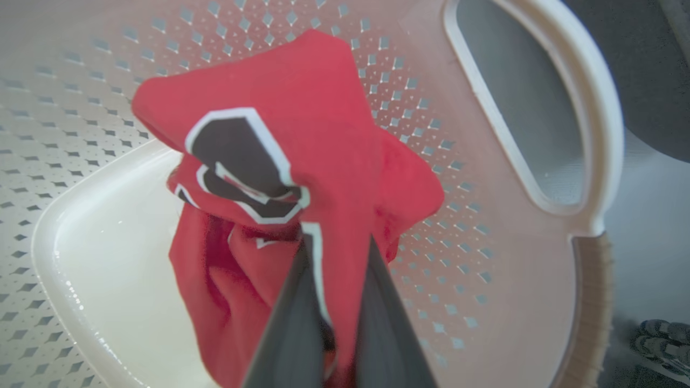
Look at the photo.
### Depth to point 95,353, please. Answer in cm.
Point 95,353 sits about 17.6 cm away.

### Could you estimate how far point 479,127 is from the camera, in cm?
Close to 12.3 cm.

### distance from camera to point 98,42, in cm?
I'd estimate 10.9 cm.

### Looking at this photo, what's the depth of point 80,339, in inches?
The camera is 6.8 in from point 80,339.

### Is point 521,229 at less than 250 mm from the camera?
Yes.

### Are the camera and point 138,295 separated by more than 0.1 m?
Yes.

